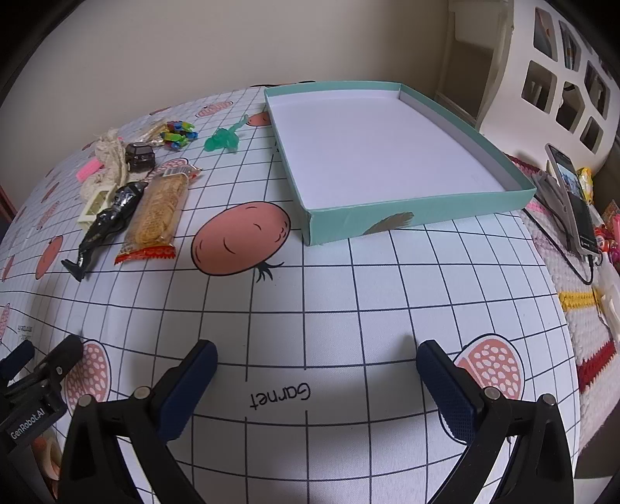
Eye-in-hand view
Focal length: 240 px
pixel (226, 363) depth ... 109 millimetres.
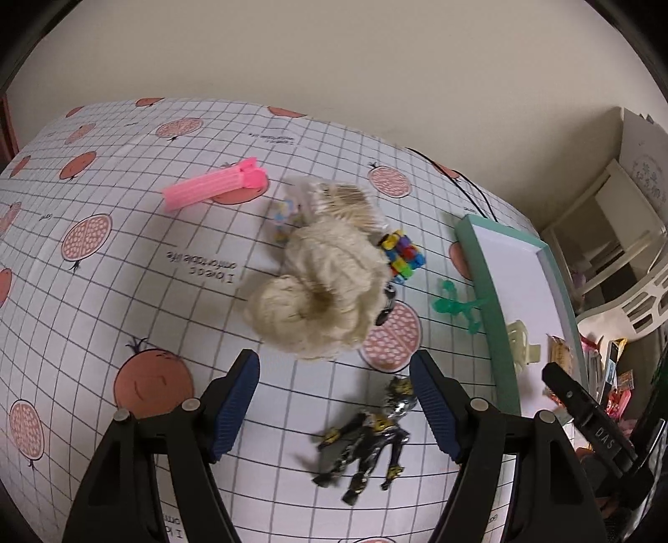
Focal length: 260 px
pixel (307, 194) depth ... 229 millimetres.
